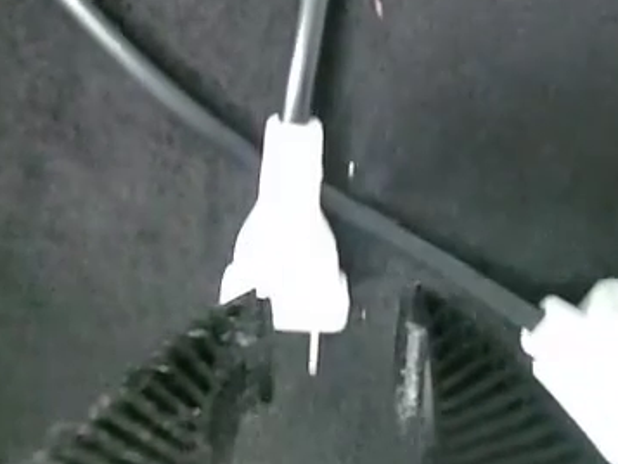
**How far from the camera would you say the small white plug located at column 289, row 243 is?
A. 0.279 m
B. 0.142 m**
B

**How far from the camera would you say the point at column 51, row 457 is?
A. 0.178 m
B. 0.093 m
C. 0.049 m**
B

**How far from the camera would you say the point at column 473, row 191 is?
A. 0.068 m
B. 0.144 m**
B

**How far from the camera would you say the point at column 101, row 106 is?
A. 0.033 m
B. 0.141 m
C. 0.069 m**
B

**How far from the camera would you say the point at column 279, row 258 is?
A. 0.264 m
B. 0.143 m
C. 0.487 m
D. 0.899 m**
B

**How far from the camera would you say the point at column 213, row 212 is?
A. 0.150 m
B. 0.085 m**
A

